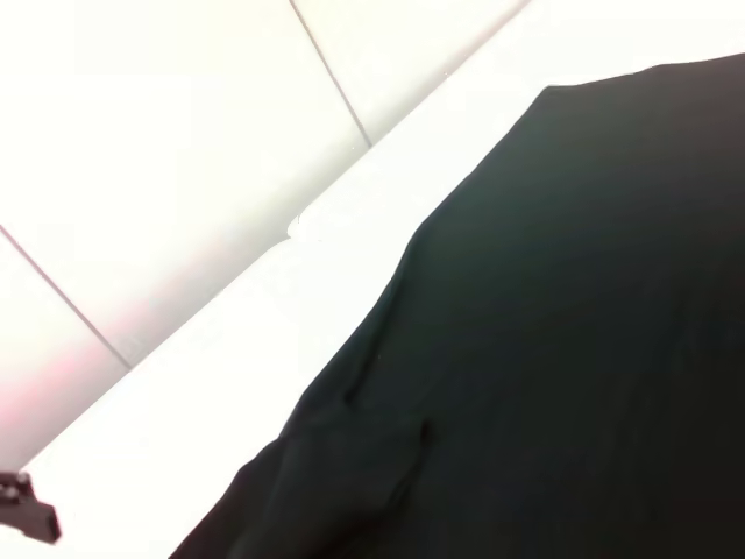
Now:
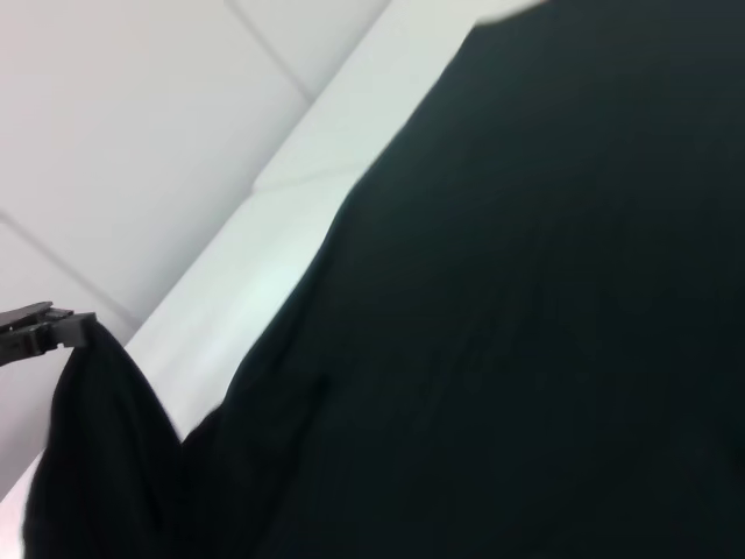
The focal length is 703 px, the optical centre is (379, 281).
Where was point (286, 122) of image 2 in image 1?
[341, 158]
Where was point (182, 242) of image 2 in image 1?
[195, 274]
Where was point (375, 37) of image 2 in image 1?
[460, 84]
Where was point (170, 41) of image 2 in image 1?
[231, 43]
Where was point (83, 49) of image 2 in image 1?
[129, 33]
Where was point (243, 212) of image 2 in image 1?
[275, 259]
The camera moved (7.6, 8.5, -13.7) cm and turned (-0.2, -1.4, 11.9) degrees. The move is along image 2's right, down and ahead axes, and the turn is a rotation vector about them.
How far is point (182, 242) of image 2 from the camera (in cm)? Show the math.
Match in image 1: (195, 274)
Lens distortion: small
With the camera's turn undone = (195, 274) rotated by (0.2, 1.4, -11.9) degrees = (215, 308)
Parallax in y = 308 - 242 = 66 px
Pixels from centre = 308 - 281 = 27 px
Depth = (focal length * move down - pixels from centre * move ahead) / parallax = (703 * 8.5 - 27 * (-13.7)) / 66 = (5975.5 - (-369.9)) / 66 = 6345.4 / 66 = 96.1 cm
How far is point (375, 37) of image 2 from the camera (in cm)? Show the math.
Match in image 1: (460, 84)
Lens distortion: small
With the camera's turn undone = (460, 84) rotated by (0.2, 1.4, -11.9) degrees = (435, 67)
Parallax in x = 435 - 375 = 60 px
Pixels from centre = 435 - 379 = 56 px
Depth = (focal length * move right - pixels from centre * move ahead) / parallax = (703 * 7.6 - 56 * (-13.7)) / 60 = (5342.8 - (-767.2)) / 60 = 6110 / 60 = 101.8 cm
